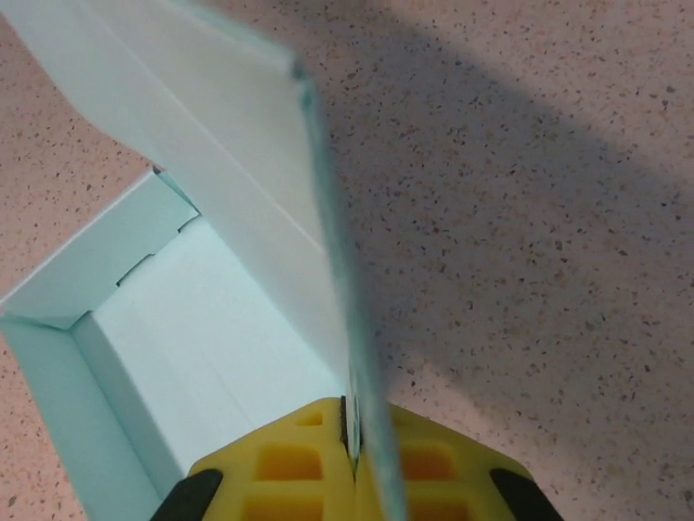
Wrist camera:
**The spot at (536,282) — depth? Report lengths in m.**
It's 0.200 meters away.

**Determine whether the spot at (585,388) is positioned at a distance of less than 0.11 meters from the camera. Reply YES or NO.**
NO

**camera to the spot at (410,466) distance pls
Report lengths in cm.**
Somewhere near 7.1 centimeters.

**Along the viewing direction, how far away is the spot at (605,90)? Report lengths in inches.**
It's roughly 8.8 inches from the lens.

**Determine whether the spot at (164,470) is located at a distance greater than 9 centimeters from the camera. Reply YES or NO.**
YES

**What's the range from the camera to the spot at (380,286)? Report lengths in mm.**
About 213 millimeters from the camera.

